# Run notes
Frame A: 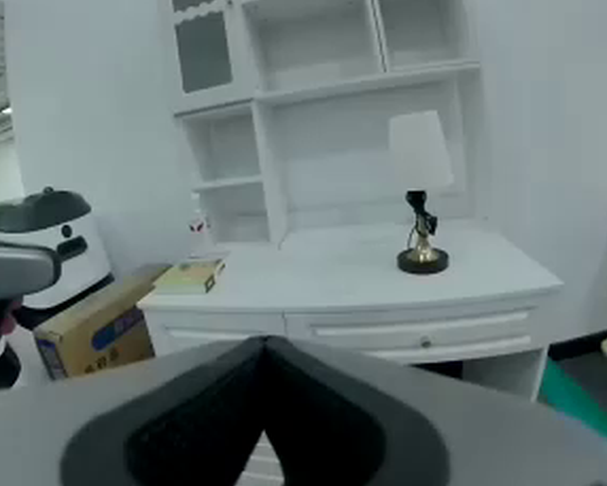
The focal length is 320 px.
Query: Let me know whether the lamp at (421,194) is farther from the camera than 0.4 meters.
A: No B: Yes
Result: B: Yes
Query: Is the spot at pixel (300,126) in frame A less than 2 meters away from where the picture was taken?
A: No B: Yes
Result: B: Yes
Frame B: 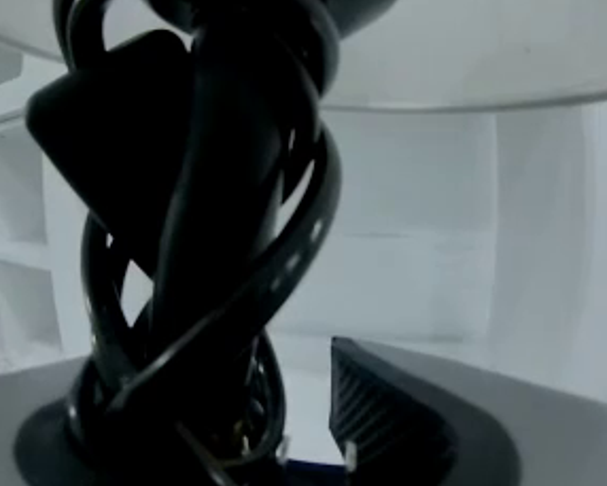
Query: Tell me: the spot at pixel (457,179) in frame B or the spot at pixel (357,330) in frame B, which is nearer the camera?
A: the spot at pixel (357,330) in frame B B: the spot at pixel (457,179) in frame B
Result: B: the spot at pixel (457,179) in frame B
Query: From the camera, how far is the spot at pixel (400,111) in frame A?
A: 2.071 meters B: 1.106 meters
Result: B: 1.106 meters
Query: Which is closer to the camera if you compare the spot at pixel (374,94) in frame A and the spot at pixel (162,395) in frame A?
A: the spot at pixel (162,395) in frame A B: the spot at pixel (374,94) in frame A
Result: A: the spot at pixel (162,395) in frame A
